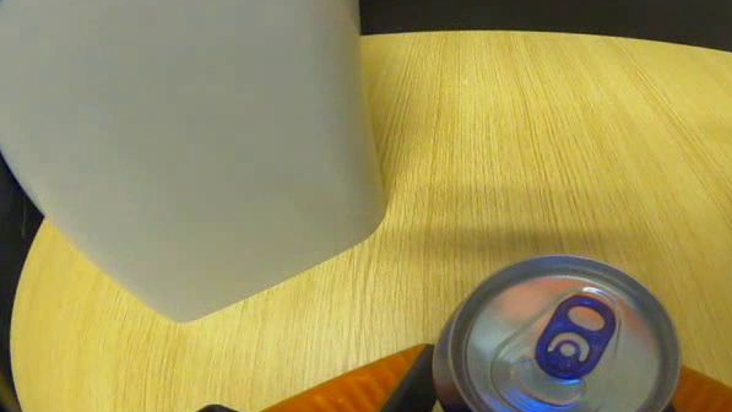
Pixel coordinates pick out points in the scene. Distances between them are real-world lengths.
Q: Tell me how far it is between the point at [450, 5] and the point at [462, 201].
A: 30.3cm
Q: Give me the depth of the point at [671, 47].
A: 36.5cm
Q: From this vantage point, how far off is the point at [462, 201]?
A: 26.0cm
